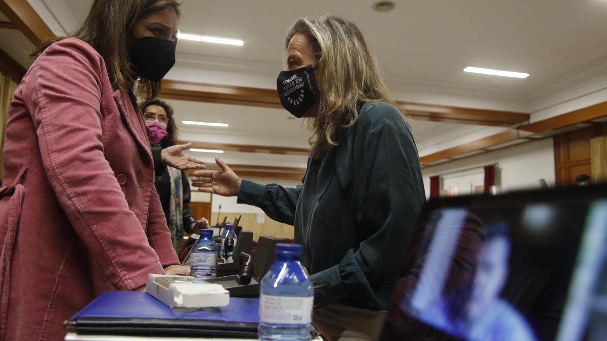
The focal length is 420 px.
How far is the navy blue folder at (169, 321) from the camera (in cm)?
55.2
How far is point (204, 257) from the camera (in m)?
1.69
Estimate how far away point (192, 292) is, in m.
0.62
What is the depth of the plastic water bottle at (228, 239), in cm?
254.2
